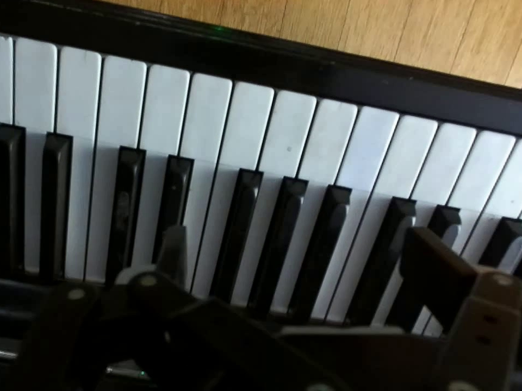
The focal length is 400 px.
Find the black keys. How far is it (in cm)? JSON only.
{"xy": [237, 233], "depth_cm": 24.7}
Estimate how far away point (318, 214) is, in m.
0.246
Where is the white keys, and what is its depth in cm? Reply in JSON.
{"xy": [162, 108], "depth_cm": 22.3}
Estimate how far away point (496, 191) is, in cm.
24.0
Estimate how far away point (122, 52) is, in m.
0.224
